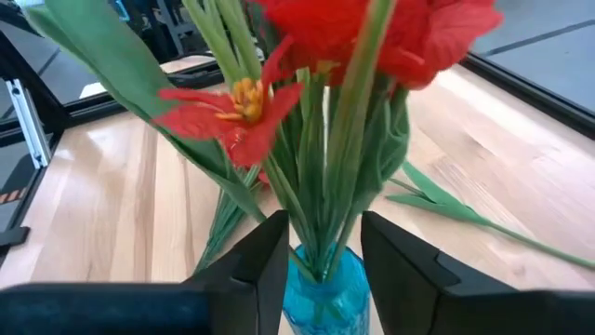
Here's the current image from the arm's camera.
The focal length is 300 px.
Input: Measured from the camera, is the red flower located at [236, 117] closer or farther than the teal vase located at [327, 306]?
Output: closer
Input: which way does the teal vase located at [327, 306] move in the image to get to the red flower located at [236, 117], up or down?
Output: up
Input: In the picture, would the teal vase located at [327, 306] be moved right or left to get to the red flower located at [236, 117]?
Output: left
